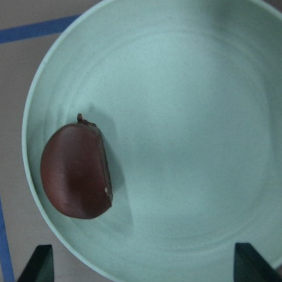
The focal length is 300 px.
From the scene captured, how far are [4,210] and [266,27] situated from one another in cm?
22.3

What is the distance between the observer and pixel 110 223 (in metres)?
0.213

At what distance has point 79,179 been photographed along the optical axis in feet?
0.575

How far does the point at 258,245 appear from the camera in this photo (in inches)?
7.95

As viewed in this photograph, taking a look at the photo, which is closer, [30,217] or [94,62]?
[94,62]

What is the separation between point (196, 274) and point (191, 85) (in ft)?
0.424

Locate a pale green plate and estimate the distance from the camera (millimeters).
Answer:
(200, 118), 204 millimeters

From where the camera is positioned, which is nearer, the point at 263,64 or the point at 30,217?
the point at 263,64

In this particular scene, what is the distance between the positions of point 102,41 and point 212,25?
7.1 cm

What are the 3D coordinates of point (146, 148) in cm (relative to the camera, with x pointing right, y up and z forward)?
(0.3, -0.5, 20.9)

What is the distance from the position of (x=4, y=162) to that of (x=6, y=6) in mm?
115

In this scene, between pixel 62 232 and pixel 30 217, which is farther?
pixel 30 217

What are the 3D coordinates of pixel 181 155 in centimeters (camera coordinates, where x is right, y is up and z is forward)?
(2.8, -1.0, 20.8)

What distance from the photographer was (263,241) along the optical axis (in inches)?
7.93

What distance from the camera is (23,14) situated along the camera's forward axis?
208 mm

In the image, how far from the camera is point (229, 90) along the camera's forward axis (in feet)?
0.657

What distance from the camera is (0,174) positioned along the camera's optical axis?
222 millimetres

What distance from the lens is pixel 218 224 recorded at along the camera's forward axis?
0.690ft
